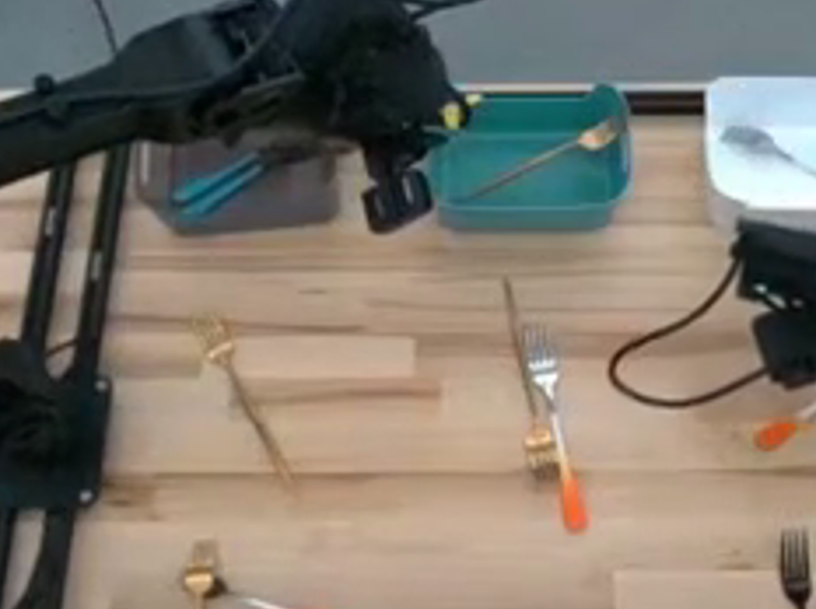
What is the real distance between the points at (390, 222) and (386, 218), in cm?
0.4
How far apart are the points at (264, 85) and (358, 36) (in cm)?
7.2
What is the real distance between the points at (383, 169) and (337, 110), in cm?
6.8
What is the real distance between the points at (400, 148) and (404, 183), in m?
0.04
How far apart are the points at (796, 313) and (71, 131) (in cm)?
58.1
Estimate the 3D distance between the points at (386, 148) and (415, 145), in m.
0.02
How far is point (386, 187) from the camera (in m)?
0.84
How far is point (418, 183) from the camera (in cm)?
83.2
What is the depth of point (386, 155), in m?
0.86
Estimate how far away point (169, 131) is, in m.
0.72
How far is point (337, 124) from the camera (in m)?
0.81
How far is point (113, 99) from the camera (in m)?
0.70
